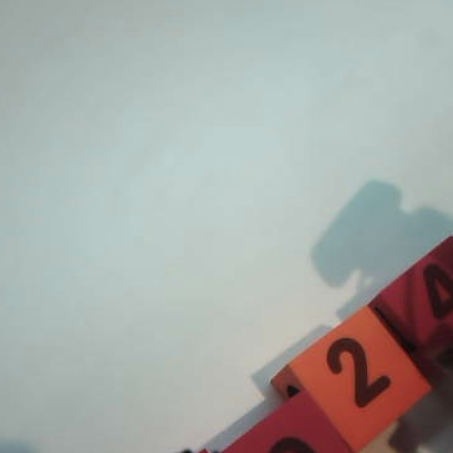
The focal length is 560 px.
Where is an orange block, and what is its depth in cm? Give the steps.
Position in the image: (356, 371)
Endpoints: (318, 341), (388, 425)
Apparent size = √((388 - 318)² + (425 - 341)²) = 109 px
True size ≈ 4.9 cm
Depth = focal length × true size / apparent size = 560 × 4.9 / 109 = 25.2 cm
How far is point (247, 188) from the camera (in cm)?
35.3
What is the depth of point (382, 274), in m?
0.343
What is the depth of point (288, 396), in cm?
29.5
